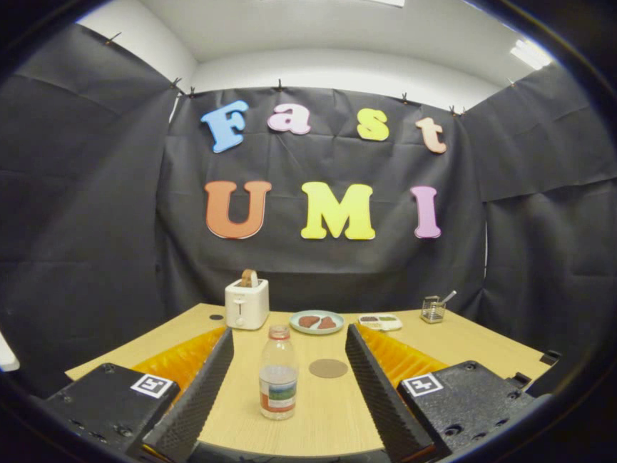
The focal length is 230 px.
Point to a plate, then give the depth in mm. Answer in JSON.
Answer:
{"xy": [317, 322], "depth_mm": 724}

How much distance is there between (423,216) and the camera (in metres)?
1.079

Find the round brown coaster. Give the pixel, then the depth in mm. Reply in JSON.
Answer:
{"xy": [327, 369], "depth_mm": 443}

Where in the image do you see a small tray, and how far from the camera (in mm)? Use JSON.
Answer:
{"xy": [379, 322], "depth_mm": 761}

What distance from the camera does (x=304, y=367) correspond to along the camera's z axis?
1.471ft

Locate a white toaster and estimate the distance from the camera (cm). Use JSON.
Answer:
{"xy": [247, 302], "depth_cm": 69.1}

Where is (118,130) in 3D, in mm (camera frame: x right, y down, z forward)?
(-835, -542, 691)

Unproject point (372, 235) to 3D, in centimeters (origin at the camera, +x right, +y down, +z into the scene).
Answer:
(29.7, 1.7, 105.0)

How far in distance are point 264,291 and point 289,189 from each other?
545 millimetres

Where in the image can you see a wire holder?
(433,308)

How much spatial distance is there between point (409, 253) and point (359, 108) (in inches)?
37.71

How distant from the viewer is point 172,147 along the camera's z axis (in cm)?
100.8

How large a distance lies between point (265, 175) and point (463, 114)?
148.4 centimetres

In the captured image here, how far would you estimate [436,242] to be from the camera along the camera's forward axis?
107.0cm

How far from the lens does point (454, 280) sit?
104.9 cm

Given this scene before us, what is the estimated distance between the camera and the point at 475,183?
1119 millimetres

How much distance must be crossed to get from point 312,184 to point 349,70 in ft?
3.737

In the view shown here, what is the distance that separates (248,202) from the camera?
1.038 m

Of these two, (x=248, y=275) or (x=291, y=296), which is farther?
(x=291, y=296)

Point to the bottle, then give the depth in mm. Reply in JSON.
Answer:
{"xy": [279, 374], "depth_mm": 261}

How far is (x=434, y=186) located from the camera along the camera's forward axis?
1107 millimetres
